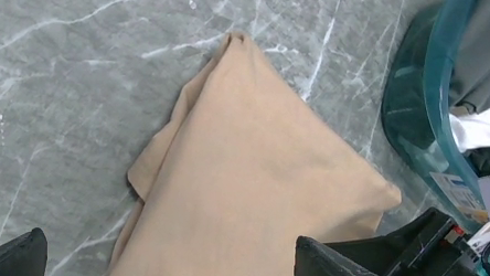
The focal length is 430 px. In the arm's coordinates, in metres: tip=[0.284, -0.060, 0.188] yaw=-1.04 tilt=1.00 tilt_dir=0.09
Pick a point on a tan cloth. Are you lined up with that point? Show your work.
Tan cloth: pixel (245, 172)
Where the gripper would land if lowered straight down: (35, 213)
Error right in the picture ≈ 0.157 m
Error up in the picture ≈ 0.031 m
Picture right, in the arm's axes = (cos(yaw), sin(yaw)) = (cos(-1.04), sin(-1.04)) = (0.506, -0.862)
Picture up, in the arm's axes = (-sin(yaw), cos(yaw)) = (0.862, 0.506)
Move = error right * picture right + error up * picture up = 0.157 * (0.506, -0.862) + 0.031 * (0.862, 0.506) = (0.106, -0.120) m
New position = tip + move = (0.284, -0.060) + (0.106, -0.120) = (0.390, -0.180) m
Length of the move = sqrt(0.106^2 + (-0.120)^2) = 0.160 m
Lined up (within 0.02 m)? 0.160 >= 0.02, so no
